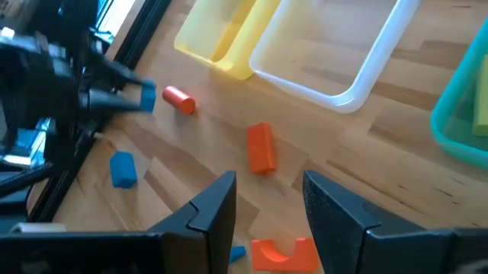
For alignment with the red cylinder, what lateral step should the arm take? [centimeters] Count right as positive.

-12.6

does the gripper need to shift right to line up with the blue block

nope

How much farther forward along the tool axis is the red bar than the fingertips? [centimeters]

18.8

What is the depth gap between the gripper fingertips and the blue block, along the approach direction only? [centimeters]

22.0

